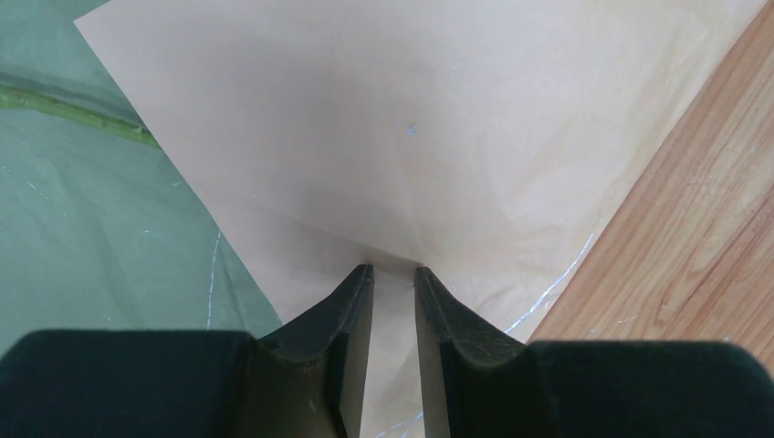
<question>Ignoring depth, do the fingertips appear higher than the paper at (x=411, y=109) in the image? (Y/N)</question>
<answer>N</answer>
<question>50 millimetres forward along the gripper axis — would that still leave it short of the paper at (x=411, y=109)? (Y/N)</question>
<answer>N</answer>
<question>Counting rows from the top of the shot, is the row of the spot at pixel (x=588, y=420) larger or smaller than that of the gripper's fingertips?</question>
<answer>larger</answer>
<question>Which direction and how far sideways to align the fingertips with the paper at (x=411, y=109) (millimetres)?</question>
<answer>right by 6</answer>
